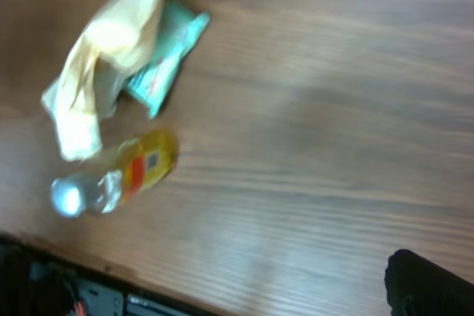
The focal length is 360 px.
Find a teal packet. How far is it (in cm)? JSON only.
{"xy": [182, 25], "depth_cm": 37.0}
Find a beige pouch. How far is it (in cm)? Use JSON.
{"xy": [113, 47], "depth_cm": 30.1}
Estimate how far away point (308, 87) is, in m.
0.363
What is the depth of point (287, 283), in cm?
40.7
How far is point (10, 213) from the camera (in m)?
0.529
